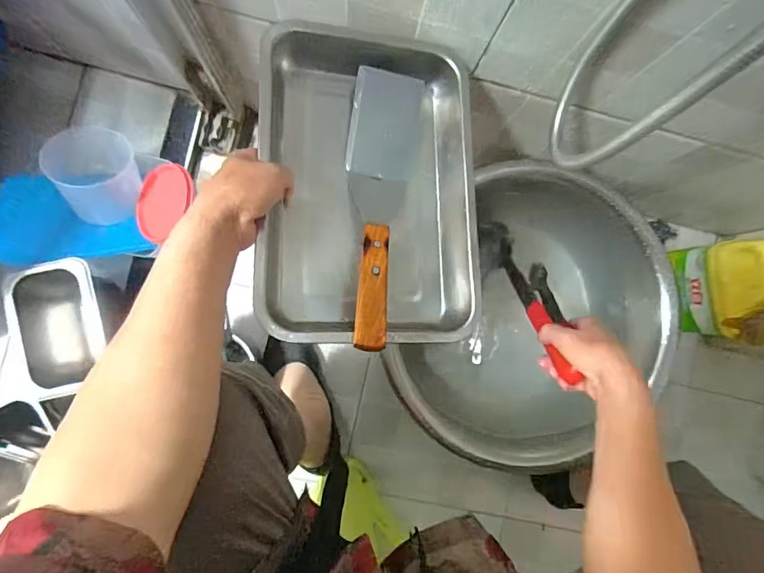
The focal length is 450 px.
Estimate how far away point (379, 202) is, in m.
0.411
